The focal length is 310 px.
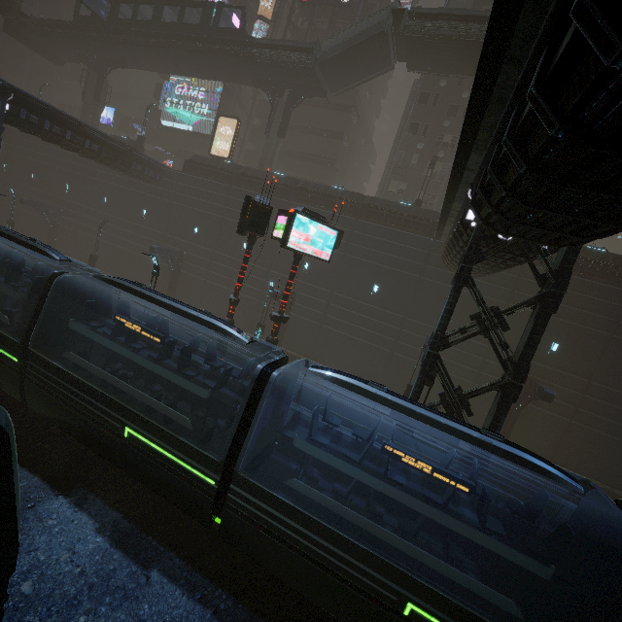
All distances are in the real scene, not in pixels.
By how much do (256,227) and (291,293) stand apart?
40.6 ft

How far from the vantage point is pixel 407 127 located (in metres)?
32.1

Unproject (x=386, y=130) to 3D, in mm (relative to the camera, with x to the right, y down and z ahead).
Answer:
(18406, -44056, 76000)

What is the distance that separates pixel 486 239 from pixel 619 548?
8.55 meters

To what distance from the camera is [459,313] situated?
22312 mm

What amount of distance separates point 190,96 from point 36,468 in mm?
46450

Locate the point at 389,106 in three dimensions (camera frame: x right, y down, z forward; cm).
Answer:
(1906, -4983, 7575)

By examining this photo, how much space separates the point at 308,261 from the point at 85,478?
19.8 m

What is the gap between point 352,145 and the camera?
127 ft

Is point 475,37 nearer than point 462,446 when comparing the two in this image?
No

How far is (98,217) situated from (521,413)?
42.5 m

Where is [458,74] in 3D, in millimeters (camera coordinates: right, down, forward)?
(12317, -19796, 26016)

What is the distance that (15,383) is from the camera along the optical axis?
35.4ft

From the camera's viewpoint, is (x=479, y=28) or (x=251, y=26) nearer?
(x=479, y=28)

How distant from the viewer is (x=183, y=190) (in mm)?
29516

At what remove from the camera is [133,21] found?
31.4 meters

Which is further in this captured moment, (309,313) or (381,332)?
(309,313)

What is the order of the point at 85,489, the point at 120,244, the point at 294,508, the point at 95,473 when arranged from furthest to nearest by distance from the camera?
the point at 120,244
the point at 95,473
the point at 85,489
the point at 294,508

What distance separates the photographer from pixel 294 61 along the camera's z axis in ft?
86.8

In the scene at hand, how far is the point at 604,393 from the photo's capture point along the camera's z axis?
19562mm

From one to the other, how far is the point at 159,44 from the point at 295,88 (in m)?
14.8

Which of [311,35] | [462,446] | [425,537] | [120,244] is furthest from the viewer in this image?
[311,35]

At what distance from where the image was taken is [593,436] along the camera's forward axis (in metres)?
19.9
